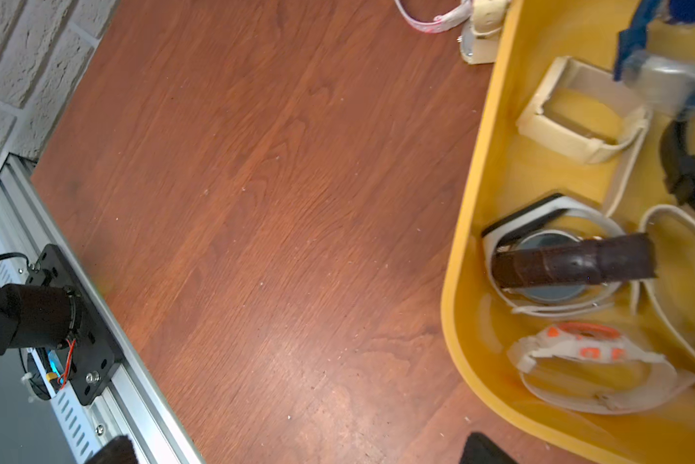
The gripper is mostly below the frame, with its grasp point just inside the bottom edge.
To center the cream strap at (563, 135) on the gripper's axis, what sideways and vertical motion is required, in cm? right by 13.9 centimeters and up by 6.8 centimeters
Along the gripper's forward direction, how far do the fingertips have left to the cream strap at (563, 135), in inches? 5.0 inches
